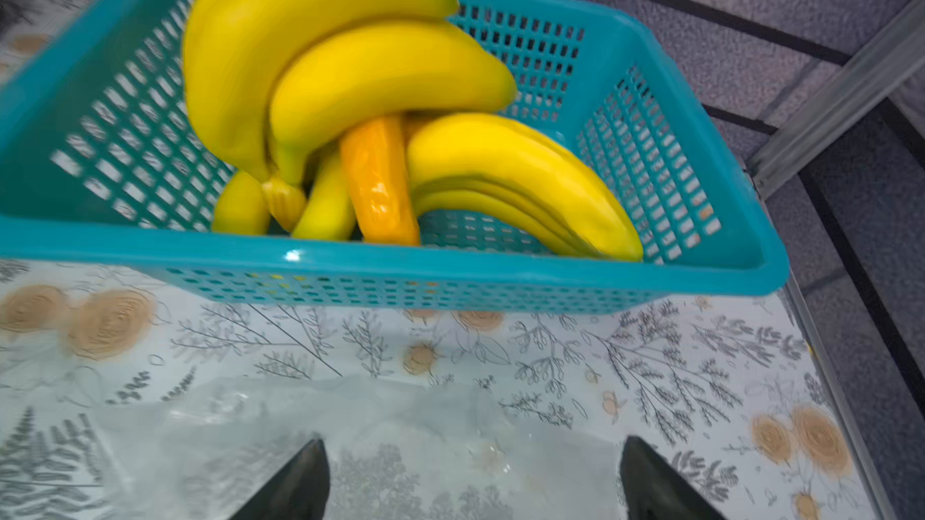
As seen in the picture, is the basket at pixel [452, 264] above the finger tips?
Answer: yes
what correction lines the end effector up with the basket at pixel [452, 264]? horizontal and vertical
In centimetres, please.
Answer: 0.8 centimetres left / 2.6 centimetres up
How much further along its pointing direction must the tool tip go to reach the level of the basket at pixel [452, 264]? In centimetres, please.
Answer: 5.8 centimetres
